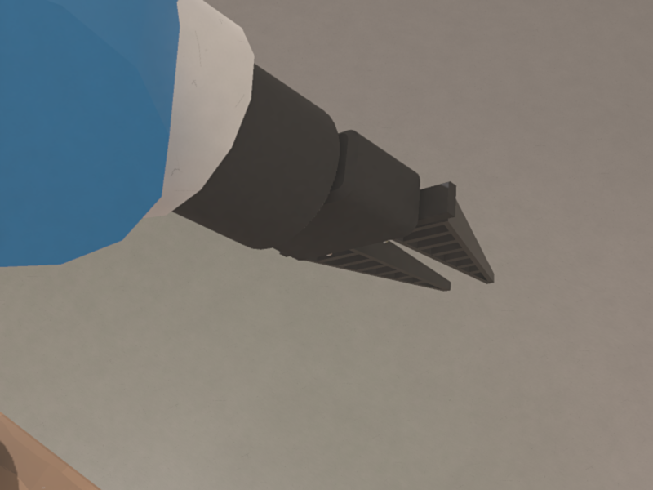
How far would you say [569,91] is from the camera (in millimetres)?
2455

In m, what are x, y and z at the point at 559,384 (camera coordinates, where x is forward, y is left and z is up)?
(1.774, -0.497, -0.297)

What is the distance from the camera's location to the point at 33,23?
0.681 feet

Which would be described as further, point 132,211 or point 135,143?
point 132,211

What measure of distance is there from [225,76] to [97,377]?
1.58 meters

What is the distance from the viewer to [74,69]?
0.716 ft

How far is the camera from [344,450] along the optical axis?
166.0cm

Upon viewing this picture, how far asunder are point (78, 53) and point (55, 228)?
68 millimetres

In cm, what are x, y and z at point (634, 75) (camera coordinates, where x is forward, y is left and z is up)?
(251.3, -93.2, 51.2)

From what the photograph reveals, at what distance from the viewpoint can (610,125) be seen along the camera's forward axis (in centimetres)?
235.3

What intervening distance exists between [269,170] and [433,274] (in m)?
0.17

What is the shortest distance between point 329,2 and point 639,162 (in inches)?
44.58

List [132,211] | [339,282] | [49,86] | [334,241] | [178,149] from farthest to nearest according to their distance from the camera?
[339,282], [334,241], [178,149], [132,211], [49,86]

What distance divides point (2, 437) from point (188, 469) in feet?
3.42

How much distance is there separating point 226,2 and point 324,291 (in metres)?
1.26

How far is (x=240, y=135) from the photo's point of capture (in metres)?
0.30

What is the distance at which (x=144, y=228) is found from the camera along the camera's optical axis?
80.79 inches

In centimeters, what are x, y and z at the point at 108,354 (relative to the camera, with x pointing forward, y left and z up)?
(180.2, 47.2, -23.6)

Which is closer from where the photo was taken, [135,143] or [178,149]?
[135,143]

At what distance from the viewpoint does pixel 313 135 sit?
0.33 m

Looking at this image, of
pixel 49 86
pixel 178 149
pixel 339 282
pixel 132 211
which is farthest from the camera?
pixel 339 282

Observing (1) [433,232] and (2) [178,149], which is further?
(1) [433,232]

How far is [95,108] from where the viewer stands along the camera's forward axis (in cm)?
22.8
